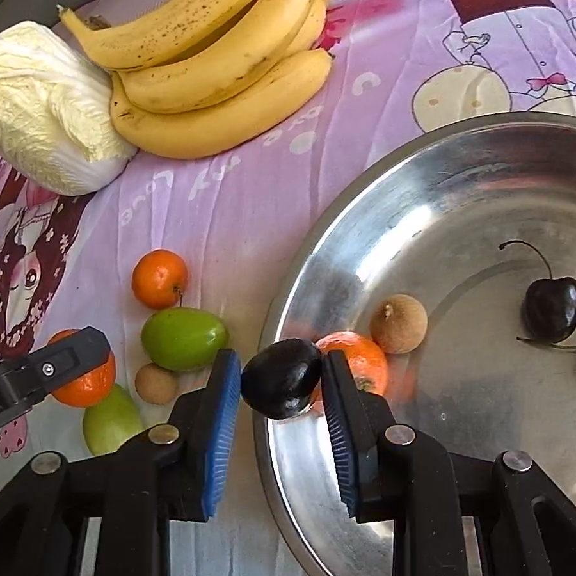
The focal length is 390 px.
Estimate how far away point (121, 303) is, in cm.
26.1
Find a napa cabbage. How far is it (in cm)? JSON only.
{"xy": [38, 106], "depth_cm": 21.7}
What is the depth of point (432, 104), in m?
0.198
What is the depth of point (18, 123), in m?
0.216
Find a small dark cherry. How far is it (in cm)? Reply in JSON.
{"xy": [282, 378], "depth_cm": 11.8}
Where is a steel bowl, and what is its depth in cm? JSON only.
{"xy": [461, 164], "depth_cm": 16.5}
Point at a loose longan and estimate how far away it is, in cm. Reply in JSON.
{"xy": [156, 383], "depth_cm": 20.8}
